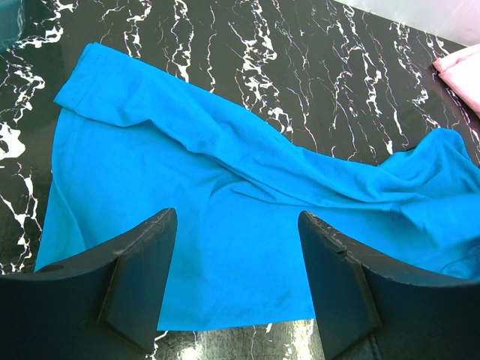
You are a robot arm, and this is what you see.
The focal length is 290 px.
Would you say the cloth at (147,142) is left or right of the gripper?
left

Robot self-check: advance 0.3 meters in gripper direction; still short of the cloth at (147,142)?
no

